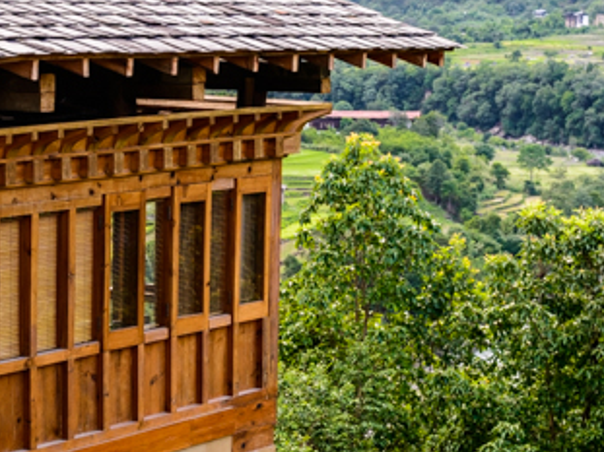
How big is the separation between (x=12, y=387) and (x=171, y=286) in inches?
70.9

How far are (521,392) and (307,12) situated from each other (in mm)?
6598

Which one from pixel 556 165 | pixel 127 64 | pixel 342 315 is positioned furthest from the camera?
pixel 556 165

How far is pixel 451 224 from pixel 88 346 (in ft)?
149

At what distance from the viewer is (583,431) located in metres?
17.0

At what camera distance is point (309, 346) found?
21413 mm

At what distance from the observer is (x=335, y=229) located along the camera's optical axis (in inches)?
802

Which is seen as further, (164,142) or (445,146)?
(445,146)

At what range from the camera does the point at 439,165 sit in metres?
59.4

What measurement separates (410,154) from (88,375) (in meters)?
50.1

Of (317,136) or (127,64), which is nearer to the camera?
(127,64)

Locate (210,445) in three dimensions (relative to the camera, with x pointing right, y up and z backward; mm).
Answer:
(-732, -1762, -12304)

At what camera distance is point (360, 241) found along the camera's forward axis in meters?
20.4

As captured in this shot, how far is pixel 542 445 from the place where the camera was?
57.4 ft

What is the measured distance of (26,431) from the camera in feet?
34.3

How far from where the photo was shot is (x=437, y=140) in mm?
67671

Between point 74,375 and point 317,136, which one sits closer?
point 74,375

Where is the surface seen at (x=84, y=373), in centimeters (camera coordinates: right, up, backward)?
(-157, -107, -1100)

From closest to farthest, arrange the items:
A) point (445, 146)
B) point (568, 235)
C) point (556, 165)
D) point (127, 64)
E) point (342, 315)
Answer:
point (127, 64)
point (568, 235)
point (342, 315)
point (445, 146)
point (556, 165)

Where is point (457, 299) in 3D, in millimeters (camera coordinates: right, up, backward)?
(1985, -950, -20023)

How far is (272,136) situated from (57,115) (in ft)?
6.65

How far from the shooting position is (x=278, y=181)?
13111 mm

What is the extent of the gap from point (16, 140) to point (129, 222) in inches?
61.9
